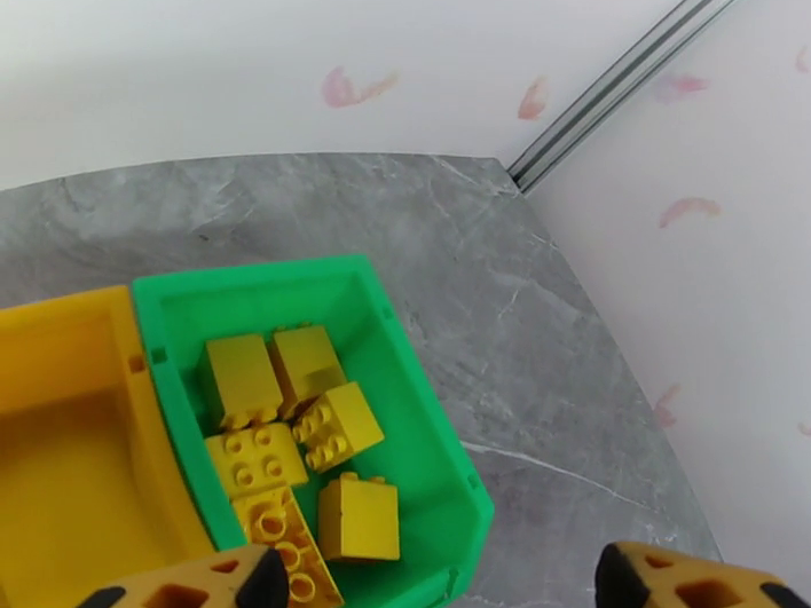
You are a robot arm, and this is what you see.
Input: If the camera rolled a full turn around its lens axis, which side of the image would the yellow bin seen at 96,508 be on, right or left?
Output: Left.
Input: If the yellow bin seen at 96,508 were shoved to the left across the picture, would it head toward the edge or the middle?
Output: The edge.
